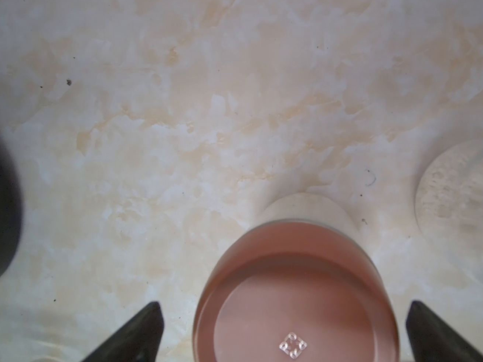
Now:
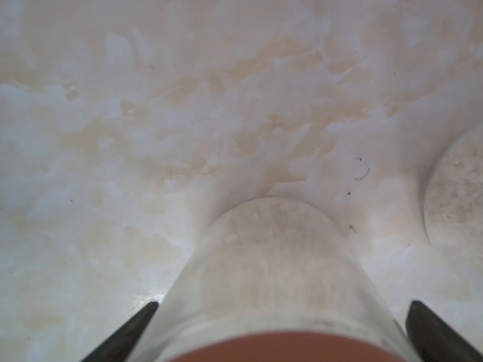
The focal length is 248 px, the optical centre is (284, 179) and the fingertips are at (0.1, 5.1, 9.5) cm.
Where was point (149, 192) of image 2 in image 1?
[228, 189]
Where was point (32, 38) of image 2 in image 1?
[173, 98]
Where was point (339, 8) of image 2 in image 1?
[352, 73]
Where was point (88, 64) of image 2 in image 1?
[201, 112]
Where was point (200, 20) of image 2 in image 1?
[265, 85]
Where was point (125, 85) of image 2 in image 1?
[220, 124]
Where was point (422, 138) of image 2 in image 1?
[412, 156]
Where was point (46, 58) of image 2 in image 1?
[179, 109]
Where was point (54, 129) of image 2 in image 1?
[178, 149]
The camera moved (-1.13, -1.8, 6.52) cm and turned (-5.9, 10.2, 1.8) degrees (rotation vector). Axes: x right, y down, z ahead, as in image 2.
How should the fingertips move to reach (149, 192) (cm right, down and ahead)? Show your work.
Same point in image 1: (228, 189)
Lens distortion: small
Without the rotation = (228, 189) rotated by (5.9, -10.2, -1.8) degrees = (179, 166)
Disparity in x = 179 - 149 = 30 px
Pixels from centre = 179 - 284 = -105 px
Depth = (focal length * move right - pixels from centre * move ahead) / disparity = (248 * (-1.13) - (-105) * 6.52) / 30 = (-280.24 - (-684.6)) / 30 = 404.36 / 30 = 13.5 cm
Right of the camera = (x - centre x) * depth / focal length = (149 - 284) * 13.5 / 248 = -7.3 cm
Down from the camera = (y - centre y) * depth / focal length = (192 - 179) * 13.5 / 248 = 0.7 cm
From the fingertips = (right, down, depth) - fingertips = (-7.3, 0.7, 13.5) - (0.1, 5.1, 9.5) = (-7.4, -4.4, 4.0) cm
Would closing now pinch that exact spot? no
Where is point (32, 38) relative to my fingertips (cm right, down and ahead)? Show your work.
Same point in image 1: (173, 98)
Lens distortion: small
Without the rotation = (173, 98) rotated by (5.9, -10.2, -1.8) degrees = (105, 63)
Disparity in x = 105 - 32 = 73 px
Pixels from centre = 105 - 284 = -179 px
Depth = (focal length * move right - pixels from centre * move ahead) / disparity = (248 * (-1.13) - (-179) * 6.52) / 73 = (-280.24 - (-1167.08)) / 73 = 886.84 / 73 = 12.1 cm
Right of the camera ≈ -12.3 cm
Down from the camera ≈ -6.4 cm
From the fingertips = (right, down, depth) - fingertips = (-12.3, -6.4, 12.1) - (0.1, 5.1, 9.5) = (-12.4, -11.5, 2.6) cm
Would closing now pinch that exact spot? no
